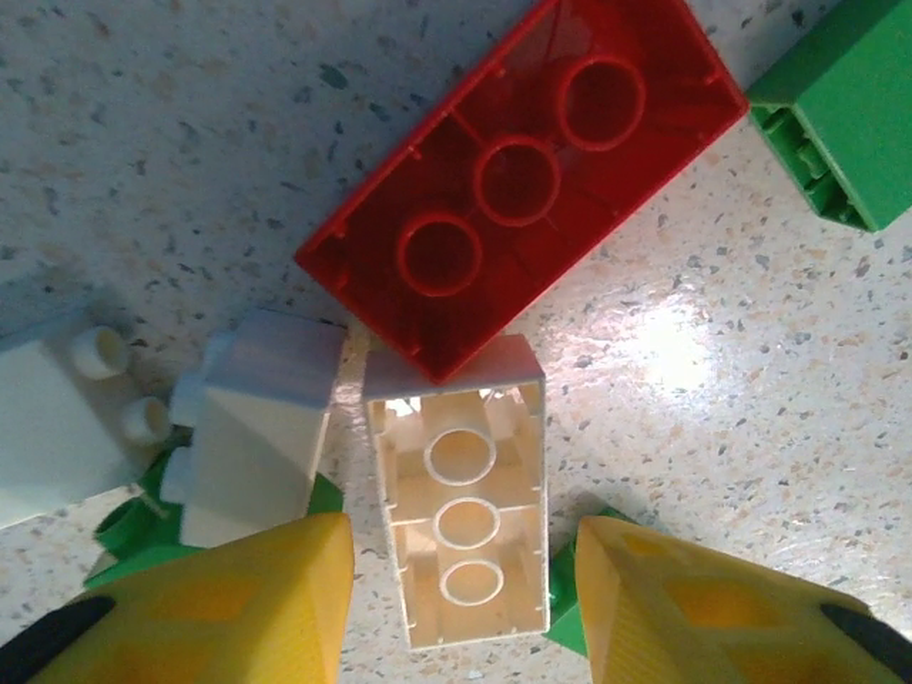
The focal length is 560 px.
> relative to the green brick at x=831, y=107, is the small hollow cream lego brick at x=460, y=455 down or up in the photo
down
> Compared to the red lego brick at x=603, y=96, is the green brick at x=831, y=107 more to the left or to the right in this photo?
right
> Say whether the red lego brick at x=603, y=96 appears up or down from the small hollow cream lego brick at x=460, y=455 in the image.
up
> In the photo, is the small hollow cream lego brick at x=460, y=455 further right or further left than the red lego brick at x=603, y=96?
left
